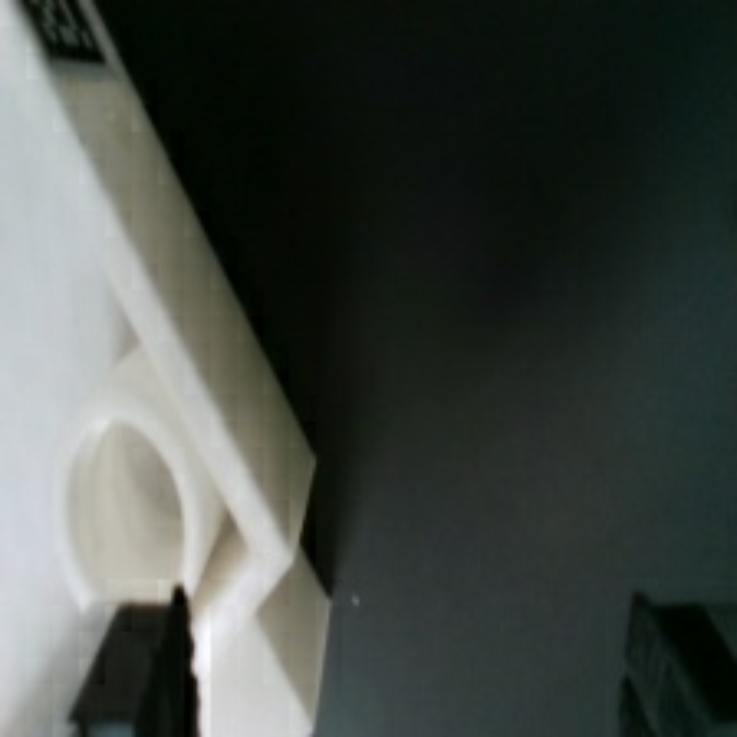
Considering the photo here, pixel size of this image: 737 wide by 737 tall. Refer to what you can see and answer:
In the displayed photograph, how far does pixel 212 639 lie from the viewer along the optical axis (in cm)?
11.0

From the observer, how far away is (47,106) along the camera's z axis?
0.09m

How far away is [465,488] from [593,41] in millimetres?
68

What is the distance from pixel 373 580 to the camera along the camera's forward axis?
0.467ft

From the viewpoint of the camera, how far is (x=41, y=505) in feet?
0.46

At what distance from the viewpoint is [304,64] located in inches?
4.80

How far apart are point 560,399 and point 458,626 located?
44mm

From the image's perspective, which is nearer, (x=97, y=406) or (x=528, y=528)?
(x=97, y=406)

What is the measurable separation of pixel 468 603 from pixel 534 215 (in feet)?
0.20

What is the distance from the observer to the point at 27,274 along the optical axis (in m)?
0.13

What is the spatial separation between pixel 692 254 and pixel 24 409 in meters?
0.17

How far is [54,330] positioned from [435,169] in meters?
0.10

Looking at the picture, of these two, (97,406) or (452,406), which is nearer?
(97,406)

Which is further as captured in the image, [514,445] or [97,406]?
[514,445]

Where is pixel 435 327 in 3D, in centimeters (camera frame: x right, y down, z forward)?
(1.6, -0.5, 13.1)

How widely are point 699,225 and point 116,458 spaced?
14.3 cm

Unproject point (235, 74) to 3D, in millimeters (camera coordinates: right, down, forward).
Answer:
(-33, -38, 123)

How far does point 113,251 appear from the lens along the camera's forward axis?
97mm

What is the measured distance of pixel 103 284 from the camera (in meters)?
0.13

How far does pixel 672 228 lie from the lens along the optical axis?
0.12 m

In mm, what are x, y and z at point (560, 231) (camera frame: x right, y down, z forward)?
(45, -18, 126)
